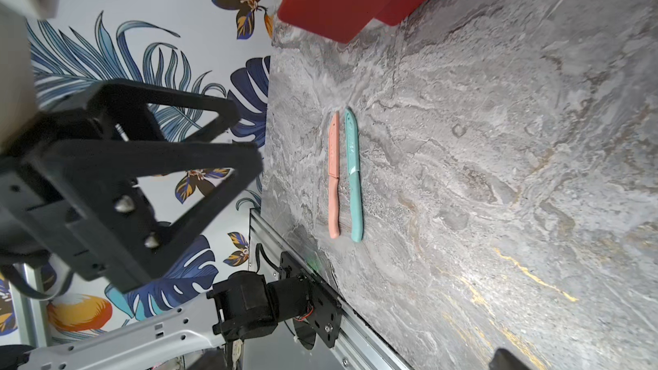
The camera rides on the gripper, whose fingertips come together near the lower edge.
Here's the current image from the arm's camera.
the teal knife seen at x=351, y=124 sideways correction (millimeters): 14 left
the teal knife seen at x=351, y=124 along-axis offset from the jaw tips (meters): 0.315
